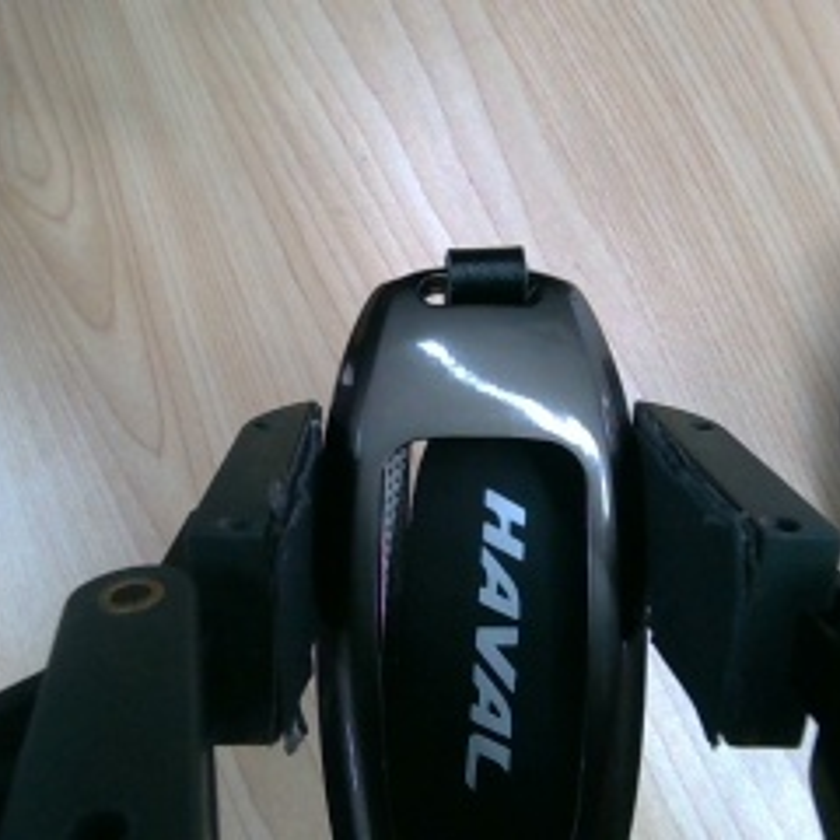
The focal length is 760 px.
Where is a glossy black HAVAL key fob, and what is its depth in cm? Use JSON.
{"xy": [481, 638], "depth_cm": 8.2}
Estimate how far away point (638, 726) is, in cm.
8.3
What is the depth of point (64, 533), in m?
0.210
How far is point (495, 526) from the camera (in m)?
0.081
